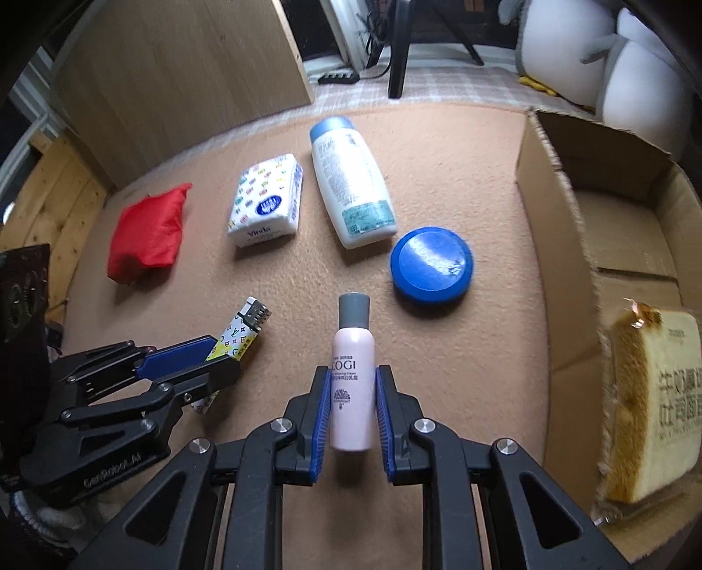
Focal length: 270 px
Prompt: Would pushing the red pouch to the right, as seen from the camera, move it toward the small pink bottle @ (354, 343)?
Response: yes

Prompt: If paper is unrolled rightward across the image from beyond both, which of the blue round lid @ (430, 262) or the red pouch vanishes under it second?
Response: the blue round lid

Prompt: After mirroring the image top-to-bottom, which would appear higher, the small pink bottle @ (354, 343) or the red pouch?
Response: the small pink bottle

